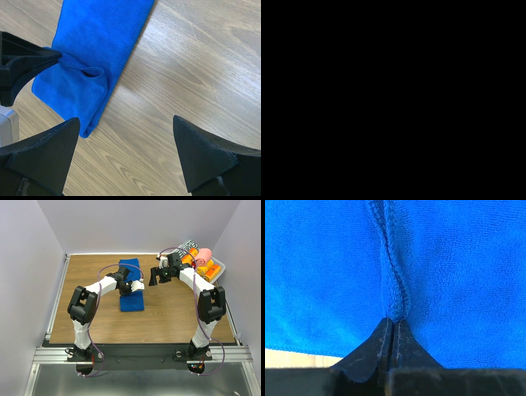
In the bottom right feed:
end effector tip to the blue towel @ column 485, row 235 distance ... 7 centimeters
